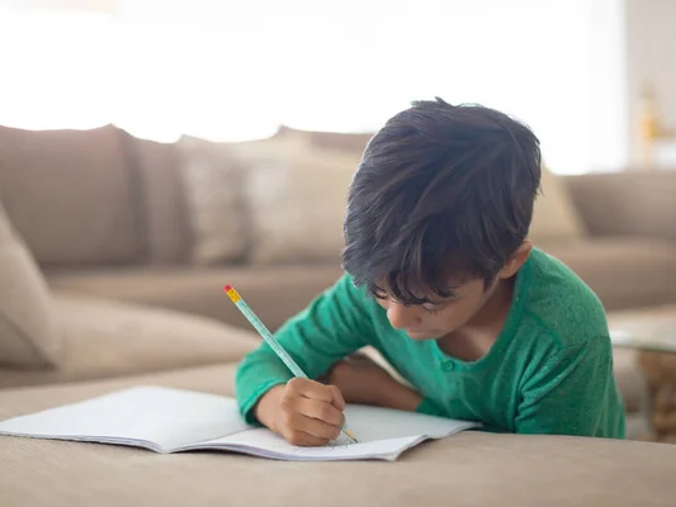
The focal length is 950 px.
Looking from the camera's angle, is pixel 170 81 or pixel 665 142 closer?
pixel 170 81

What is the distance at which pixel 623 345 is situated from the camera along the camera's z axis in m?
1.57

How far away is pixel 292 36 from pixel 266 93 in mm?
271

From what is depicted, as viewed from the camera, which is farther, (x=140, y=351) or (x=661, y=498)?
(x=140, y=351)

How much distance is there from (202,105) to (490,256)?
121 inches

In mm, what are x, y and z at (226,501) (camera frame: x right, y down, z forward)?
(-83, 185, 710)

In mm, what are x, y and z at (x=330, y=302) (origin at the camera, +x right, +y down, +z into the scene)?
(-9, 60, 1175)

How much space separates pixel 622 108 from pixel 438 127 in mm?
4258

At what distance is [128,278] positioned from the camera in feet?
8.03

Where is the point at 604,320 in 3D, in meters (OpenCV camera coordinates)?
(0.29, 0.07, 1.04)

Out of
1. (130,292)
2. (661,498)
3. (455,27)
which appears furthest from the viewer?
(455,27)

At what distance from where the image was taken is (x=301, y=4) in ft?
13.2

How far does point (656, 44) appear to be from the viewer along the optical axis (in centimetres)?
494

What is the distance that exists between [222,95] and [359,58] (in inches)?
27.2

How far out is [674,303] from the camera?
3017 millimetres

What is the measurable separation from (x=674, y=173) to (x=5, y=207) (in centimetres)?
216

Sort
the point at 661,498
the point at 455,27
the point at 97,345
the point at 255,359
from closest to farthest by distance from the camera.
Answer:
the point at 661,498 < the point at 255,359 < the point at 97,345 < the point at 455,27

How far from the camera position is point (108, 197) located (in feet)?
8.77

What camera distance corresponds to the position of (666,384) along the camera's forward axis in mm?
1683

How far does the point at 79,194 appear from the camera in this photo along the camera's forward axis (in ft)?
8.59

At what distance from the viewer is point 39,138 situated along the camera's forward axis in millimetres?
2631

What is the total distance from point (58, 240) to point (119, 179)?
0.26 meters

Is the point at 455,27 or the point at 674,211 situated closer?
the point at 674,211
